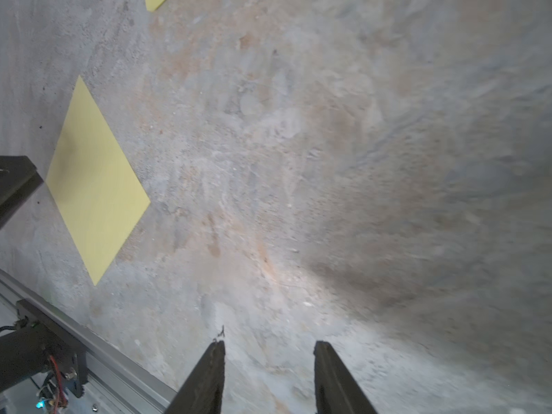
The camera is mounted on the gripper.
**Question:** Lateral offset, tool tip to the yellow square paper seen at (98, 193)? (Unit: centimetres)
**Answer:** 17.5 left

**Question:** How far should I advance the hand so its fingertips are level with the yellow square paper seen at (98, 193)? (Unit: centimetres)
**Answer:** 15.8

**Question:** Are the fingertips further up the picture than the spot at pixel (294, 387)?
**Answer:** yes

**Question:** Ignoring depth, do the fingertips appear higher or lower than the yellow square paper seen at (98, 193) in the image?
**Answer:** lower

